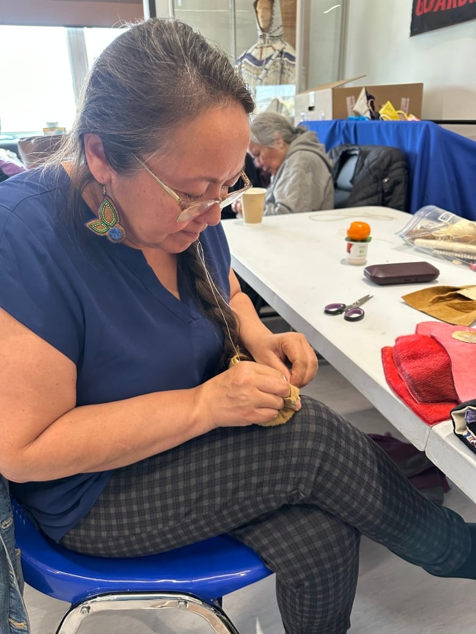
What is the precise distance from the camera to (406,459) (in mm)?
1406

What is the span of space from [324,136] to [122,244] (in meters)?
2.65

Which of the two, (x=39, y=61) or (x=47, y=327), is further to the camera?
(x=39, y=61)

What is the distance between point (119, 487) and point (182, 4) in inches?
166

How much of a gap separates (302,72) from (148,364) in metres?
3.89

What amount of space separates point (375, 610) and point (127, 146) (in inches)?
46.7

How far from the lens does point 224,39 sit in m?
3.95

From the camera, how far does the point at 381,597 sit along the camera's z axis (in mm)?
1152

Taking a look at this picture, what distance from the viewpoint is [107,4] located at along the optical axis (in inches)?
174

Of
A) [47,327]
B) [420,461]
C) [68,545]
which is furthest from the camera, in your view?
[420,461]

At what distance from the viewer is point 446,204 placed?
216cm

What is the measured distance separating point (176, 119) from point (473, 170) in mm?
2012

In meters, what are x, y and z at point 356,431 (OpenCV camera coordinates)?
(0.20, 0.19, 0.76)

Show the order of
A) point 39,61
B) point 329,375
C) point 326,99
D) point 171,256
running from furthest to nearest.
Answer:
point 39,61 → point 326,99 → point 329,375 → point 171,256

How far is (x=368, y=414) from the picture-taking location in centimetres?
179

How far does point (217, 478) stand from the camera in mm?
707

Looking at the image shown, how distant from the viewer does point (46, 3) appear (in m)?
4.32

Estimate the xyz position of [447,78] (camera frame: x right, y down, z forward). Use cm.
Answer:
(126, -143, 273)

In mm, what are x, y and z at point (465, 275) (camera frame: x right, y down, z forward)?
(521, -96, 1043)

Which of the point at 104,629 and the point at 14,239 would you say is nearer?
the point at 14,239

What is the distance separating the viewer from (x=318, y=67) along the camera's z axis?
399cm

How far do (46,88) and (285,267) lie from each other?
4.93 meters
